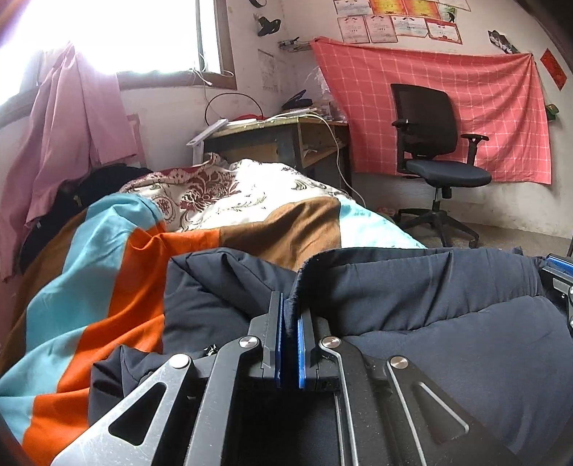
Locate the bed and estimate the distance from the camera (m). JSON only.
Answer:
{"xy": [104, 258], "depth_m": 0.208}

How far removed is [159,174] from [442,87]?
1.695 meters

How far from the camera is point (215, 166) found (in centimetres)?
57.7

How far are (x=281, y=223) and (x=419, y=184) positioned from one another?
4.988 feet

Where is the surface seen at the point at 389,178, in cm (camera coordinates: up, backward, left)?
(40.8, -148.9, -76.0)

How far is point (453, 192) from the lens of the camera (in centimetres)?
131.0

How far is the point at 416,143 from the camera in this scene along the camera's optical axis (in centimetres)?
112.8

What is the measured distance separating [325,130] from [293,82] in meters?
0.963

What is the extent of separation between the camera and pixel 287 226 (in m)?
0.295

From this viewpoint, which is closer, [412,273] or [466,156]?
[412,273]

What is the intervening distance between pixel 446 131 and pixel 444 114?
11.5 centimetres

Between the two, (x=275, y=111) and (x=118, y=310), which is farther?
(x=275, y=111)

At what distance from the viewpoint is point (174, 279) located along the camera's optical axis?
0.192 metres

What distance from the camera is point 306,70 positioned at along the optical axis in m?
1.325

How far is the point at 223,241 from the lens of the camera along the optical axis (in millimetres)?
288

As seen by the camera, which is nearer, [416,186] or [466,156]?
[466,156]

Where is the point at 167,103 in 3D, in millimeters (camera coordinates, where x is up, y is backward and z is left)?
(434, -570, 395)

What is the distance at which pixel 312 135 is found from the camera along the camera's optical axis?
681 millimetres
